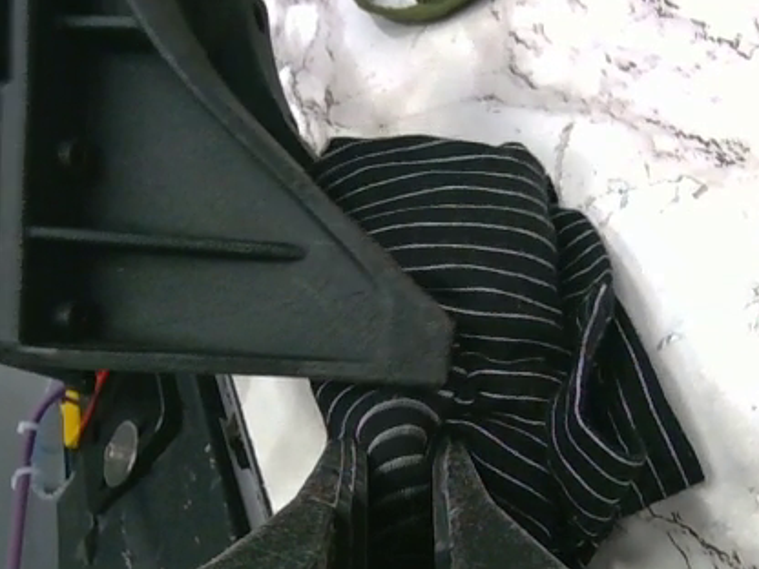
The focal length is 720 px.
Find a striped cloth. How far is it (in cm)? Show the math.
Position in the image: (559, 411)
Endpoints: (324, 412), (638, 336)
Size in the image = sqrt((638 - 324)^2 + (412 - 336)^2) = 323 px
Actual size ≈ 7.0 cm
Depth = focal length * actual size / size in the image = 720 * 7.0 / 323 = 15.6 cm
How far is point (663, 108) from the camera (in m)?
0.18
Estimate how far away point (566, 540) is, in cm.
14.8
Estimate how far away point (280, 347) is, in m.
0.14
